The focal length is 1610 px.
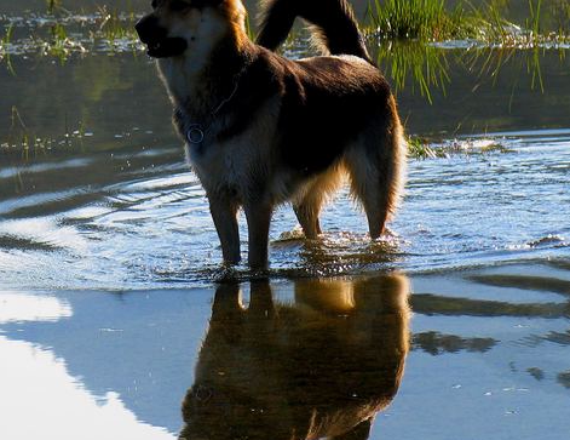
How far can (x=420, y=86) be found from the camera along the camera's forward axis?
482 inches

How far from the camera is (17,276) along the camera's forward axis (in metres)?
7.33

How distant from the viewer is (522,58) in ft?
43.7

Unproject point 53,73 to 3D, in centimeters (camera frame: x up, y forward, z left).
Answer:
(121, 1328, 192)

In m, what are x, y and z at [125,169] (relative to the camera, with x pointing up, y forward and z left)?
(0.31, 9.72, 0.97)

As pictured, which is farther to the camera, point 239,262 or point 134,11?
point 134,11

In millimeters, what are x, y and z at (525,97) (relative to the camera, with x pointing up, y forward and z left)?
(892, 11726, -1757)

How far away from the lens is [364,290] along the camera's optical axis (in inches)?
275

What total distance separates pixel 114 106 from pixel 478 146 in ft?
10.0

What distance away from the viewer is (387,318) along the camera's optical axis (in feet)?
21.2

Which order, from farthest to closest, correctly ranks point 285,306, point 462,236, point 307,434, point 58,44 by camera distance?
point 58,44, point 462,236, point 285,306, point 307,434

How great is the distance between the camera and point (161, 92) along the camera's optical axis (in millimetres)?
12338

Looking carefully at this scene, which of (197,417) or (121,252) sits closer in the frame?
(197,417)

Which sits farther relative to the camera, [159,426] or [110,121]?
[110,121]

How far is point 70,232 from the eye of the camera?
826 cm

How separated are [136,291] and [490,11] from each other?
8.40 meters

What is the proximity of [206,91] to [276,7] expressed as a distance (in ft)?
4.02

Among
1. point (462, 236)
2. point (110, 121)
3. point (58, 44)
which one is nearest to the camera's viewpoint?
point (462, 236)

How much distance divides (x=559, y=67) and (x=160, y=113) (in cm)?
340

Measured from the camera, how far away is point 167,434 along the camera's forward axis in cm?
502

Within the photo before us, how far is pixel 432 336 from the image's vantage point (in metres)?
6.09

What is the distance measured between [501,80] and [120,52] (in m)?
3.64

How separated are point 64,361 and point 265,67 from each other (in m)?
1.95
